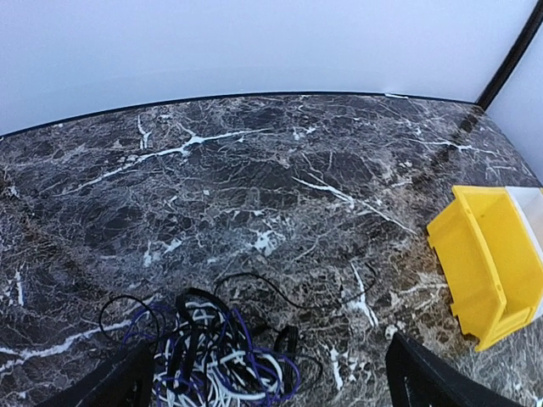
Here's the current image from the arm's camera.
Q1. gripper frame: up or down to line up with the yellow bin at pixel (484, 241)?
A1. down

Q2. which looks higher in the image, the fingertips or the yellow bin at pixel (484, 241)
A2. the yellow bin at pixel (484, 241)

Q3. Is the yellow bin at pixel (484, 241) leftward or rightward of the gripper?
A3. right

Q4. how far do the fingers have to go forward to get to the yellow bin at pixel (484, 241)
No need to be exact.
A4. roughly 0.14m

